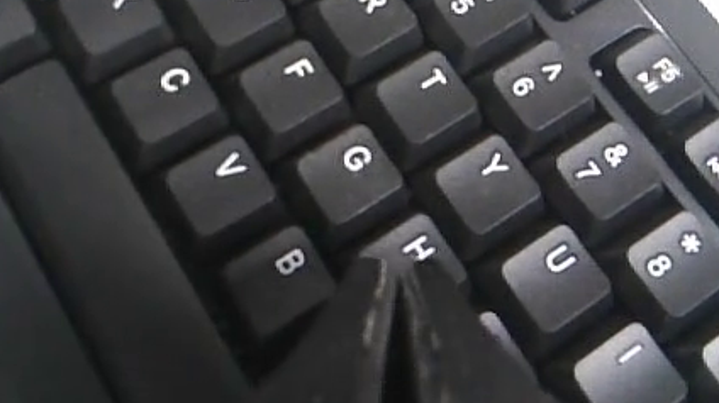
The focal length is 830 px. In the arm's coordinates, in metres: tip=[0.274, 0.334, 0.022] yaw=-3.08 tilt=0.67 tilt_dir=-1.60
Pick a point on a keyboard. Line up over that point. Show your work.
Keyboard: pixel (211, 29)
Where the gripper would land: (389, 368)
Offset right in the image ≈ -0.032 m
Offset up in the image ≈ 0.056 m
Image right, in the arm's axes = (cos(yaw), sin(yaw)) = (cos(-3.08), sin(-3.08)) = (-0.998, -0.062)
Image up, in the arm's axes = (-sin(yaw), cos(yaw)) = (0.062, -0.998)
Move = offset right × image right + offset up × image up = -0.032 × (-0.998, -0.062) + 0.056 × (0.062, -0.998) = (0.035, -0.054) m
New position = tip + move = (0.274, 0.334) + (0.035, -0.054) = (0.309, 0.280) m
Length of the move = √(0.035² + (-0.054)²) = 0.064 m
Lined up to begin with (within 0.02 m)? 0.064 ≥ 0.02, so no
